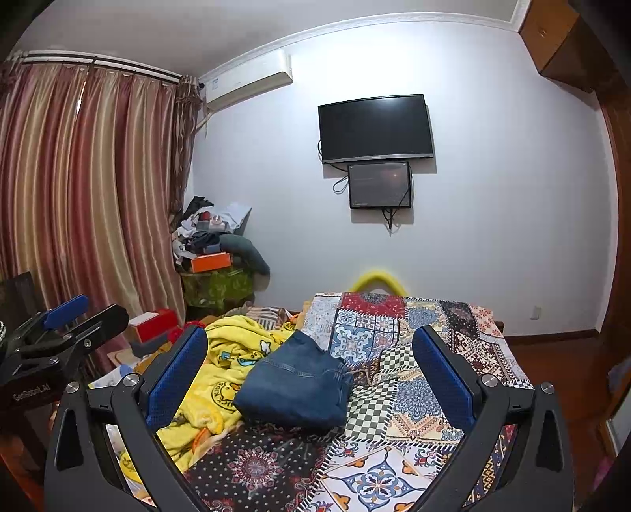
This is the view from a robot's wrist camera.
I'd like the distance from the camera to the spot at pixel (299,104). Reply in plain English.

Estimated at 5.0ft.

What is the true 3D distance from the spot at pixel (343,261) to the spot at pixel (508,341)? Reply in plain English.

That's roughly 4.6ft.

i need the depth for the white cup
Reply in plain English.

I can't spot any white cup.

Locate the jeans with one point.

(296,386)

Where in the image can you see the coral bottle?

I can't answer that: there isn't a coral bottle in the photo.

